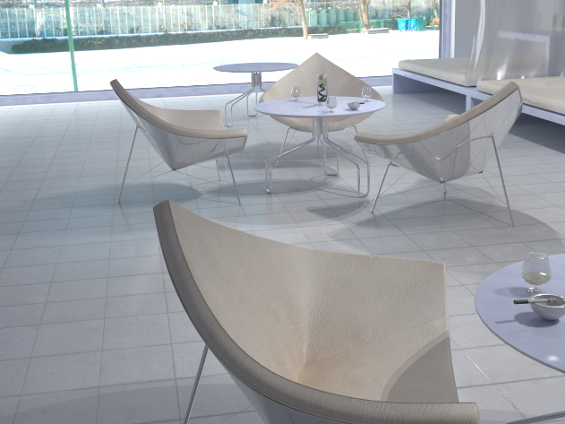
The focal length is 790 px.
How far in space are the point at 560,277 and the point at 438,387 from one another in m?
0.41

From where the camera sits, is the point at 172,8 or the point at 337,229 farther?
the point at 172,8

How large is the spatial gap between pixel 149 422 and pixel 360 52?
9.79m

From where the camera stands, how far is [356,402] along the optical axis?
1.55 metres

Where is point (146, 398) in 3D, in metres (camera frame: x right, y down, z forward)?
(-0.43, 0.59, 2.55)

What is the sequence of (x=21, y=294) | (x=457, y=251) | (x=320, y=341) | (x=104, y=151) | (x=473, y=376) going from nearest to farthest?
(x=320, y=341)
(x=473, y=376)
(x=21, y=294)
(x=457, y=251)
(x=104, y=151)

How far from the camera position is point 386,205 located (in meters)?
4.66

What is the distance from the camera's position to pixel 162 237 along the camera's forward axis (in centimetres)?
188

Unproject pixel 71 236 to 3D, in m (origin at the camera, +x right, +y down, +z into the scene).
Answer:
(-1.13, 0.13, 4.23)

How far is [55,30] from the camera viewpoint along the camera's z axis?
1073 cm

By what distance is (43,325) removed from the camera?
311 centimetres

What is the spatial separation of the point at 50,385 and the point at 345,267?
42.4 inches

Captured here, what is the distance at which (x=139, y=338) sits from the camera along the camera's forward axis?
9.78 feet

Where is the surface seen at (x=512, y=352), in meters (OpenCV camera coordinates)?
(0.80, 0.48, 2.80)

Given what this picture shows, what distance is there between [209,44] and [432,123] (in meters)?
4.81

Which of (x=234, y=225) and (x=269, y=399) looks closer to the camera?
(x=269, y=399)

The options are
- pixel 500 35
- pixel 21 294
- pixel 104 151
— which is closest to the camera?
pixel 21 294

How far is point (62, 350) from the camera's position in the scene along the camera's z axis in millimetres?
2891

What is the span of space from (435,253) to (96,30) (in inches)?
323

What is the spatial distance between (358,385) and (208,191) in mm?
3170

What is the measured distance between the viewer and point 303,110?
187 inches

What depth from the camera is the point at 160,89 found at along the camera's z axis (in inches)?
378

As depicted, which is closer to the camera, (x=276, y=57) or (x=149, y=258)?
(x=149, y=258)
